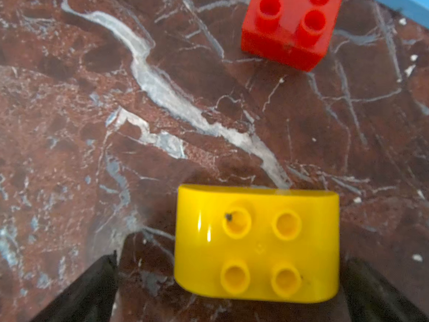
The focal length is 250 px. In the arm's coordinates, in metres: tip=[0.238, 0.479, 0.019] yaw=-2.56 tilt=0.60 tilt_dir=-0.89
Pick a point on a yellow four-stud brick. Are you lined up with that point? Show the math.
Yellow four-stud brick: at (256, 243)
Spot straight below the gripper: (224, 268)
Gap right in the picture ≈ 0.011 m
Gap up in the picture ≈ 0.012 m
Picture right, in the arm's axes = (cos(yaw), sin(yaw)) = (cos(-2.56), sin(-2.56)) = (-0.836, -0.549)
Picture up, in the arm's axes = (-sin(yaw), cos(yaw)) = (0.549, -0.836)
Move = gap right × picture right + gap up × picture up = 0.011 × (-0.836, -0.549) + 0.012 × (0.549, -0.836) = (-0.003, -0.016) m
New position = tip + move = (0.238, 0.479) + (-0.003, -0.016) = (0.235, 0.463) m
Distance to move = √((-0.003)² + (-0.016)²) = 0.016 m
Lined up (within 0.02 m)? 0.016 < 0.02, so yes
